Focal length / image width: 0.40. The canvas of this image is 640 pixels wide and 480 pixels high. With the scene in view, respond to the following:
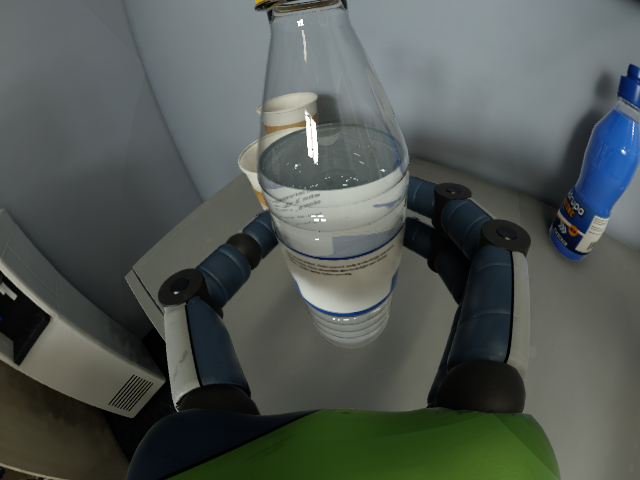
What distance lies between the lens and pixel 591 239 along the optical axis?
0.554 feet

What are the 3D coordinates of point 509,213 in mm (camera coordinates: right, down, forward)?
(249, -35, 270)

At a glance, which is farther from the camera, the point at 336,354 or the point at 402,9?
the point at 402,9

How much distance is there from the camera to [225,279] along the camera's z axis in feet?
0.30

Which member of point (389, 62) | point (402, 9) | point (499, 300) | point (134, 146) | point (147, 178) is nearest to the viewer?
point (499, 300)

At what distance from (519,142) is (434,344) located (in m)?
0.29

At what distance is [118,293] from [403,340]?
124.8cm

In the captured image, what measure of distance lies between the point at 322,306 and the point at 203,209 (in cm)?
31.2

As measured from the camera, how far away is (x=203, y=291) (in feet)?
0.27

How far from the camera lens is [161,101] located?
2.503 feet

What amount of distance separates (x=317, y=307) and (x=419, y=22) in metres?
0.35

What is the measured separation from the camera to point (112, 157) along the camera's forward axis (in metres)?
0.72

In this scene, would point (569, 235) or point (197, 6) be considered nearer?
point (569, 235)

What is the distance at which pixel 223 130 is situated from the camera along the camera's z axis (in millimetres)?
656

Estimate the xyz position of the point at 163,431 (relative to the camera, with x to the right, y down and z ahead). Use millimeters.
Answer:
(-29, 35, 31)

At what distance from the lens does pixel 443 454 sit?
22 mm

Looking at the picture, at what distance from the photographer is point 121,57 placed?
0.57 metres

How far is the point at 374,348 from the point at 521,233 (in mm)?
161

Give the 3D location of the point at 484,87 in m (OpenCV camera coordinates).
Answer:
(0.211, -0.195, 0.238)

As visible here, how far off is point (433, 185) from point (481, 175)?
0.31 metres

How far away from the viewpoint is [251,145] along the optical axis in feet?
0.77

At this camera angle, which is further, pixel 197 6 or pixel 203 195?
pixel 203 195

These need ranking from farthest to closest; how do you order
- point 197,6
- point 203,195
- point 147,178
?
point 203,195 → point 147,178 → point 197,6
